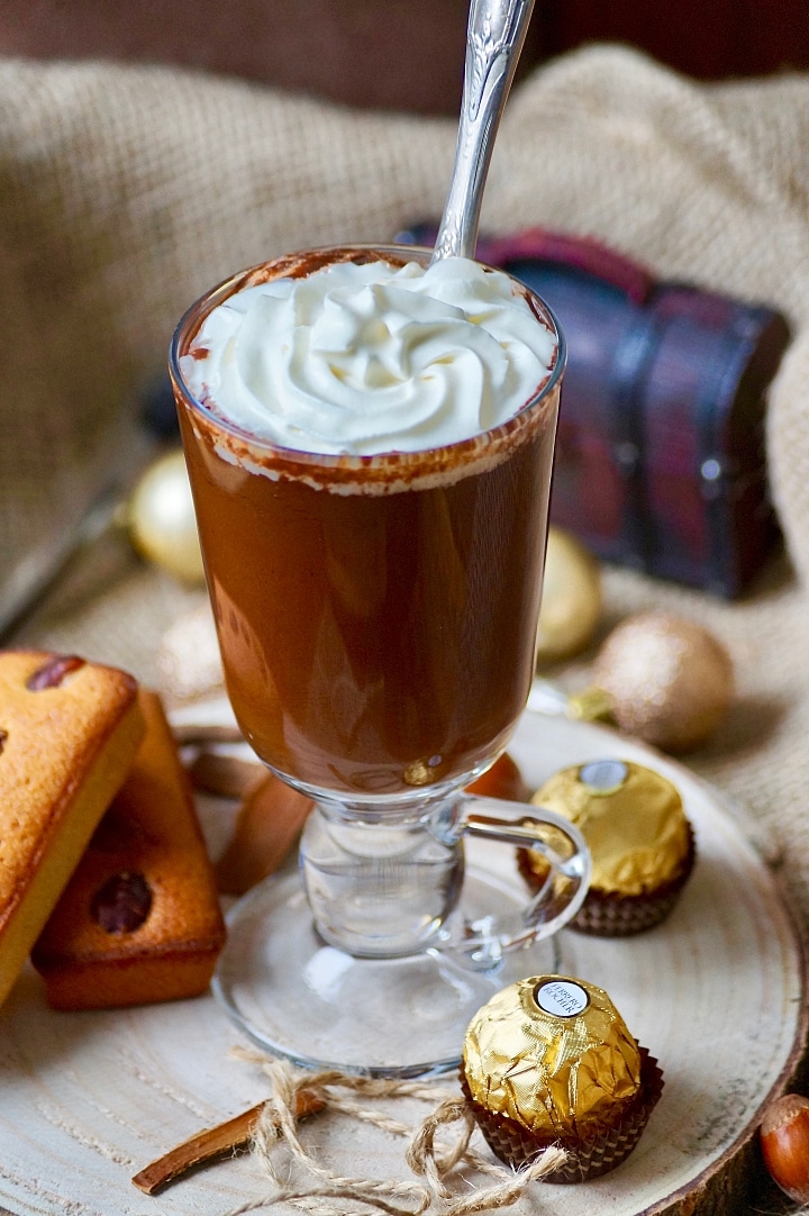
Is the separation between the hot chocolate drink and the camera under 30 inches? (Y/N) Y
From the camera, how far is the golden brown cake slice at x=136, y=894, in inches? Somewhere near 16.3 inches.
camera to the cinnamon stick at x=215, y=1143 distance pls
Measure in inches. Approximately 14.9 inches.
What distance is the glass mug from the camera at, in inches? Close to 14.4 inches.
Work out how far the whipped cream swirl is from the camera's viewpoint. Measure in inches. The depth is 13.4 inches.
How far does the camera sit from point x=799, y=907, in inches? Roughly 17.5 inches from the viewpoint.
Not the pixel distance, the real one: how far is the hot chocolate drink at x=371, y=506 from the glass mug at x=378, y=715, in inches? It's about 1.8 inches.
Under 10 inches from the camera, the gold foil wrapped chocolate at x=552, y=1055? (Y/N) N
